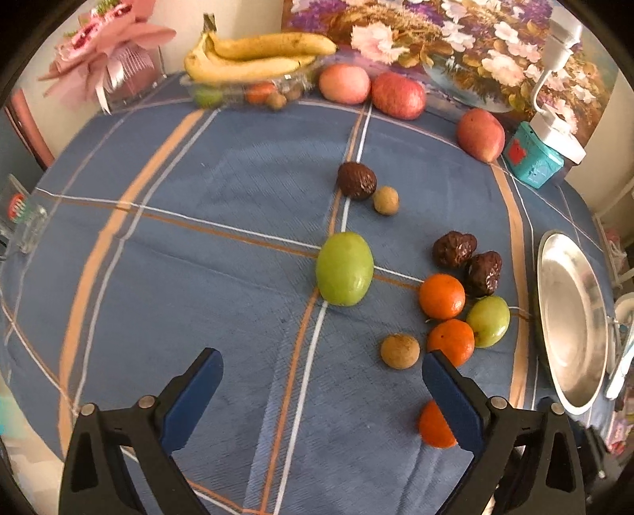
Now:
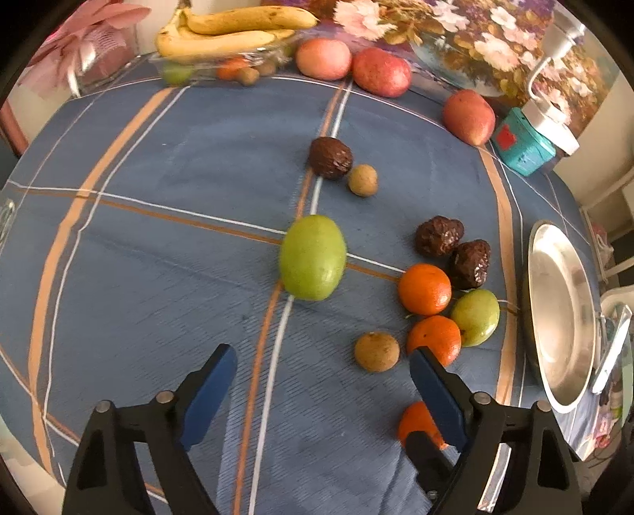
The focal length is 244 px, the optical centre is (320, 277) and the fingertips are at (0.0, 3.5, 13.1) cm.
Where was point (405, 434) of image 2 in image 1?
[424, 429]
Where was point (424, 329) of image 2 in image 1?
[441, 331]
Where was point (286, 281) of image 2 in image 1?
[322, 289]
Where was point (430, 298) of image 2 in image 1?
[447, 304]
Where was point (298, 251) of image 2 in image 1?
[332, 264]
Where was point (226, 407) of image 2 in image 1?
[262, 401]
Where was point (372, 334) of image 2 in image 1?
[396, 335]
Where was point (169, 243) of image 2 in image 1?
[213, 254]
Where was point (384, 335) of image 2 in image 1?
[407, 336]
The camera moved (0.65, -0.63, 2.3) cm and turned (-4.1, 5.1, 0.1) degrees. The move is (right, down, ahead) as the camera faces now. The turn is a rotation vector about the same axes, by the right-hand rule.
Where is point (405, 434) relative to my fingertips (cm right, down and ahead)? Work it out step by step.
In image 1: (424, 429)
Lens distortion: large, but it mostly cancels out here
With the camera's turn undone = (424, 429) rotated by (4.1, -5.1, -0.1) degrees = (396, 401)
Disparity in y = 401 - 434 = -33 px
Pixels from centre = 401 - 277 = 124 px
Depth = (focal length * move down - pixels from centre * move ahead) / disparity = (244 * (-0.63) - 124 * 2.3) / (-33) = (-153.72 - 285.2) / (-33) = -438.92 / (-33) = 13.3 cm
Right of the camera: about 5.7 cm
Down from the camera: about 10.6 cm
From the fingertips = (right, down, depth) - fingertips = (5.7, 10.6, 13.3) - (0.0, 3.5, 13.1) = (5.7, 7.1, 0.2) cm
Between the fingers? no
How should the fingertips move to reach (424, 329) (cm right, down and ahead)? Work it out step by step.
In image 1: (441, 331)
Lens distortion: too large to triangulate
Depth by eye: about 14.1 cm
Right of the camera: about 6.5 cm
Down from the camera: about 3.2 cm
From the fingertips = (right, down, depth) - fingertips = (6.5, 3.2, 14.1) - (0.0, 3.5, 13.1) = (6.5, -0.3, 1.0) cm
Between the fingers? no
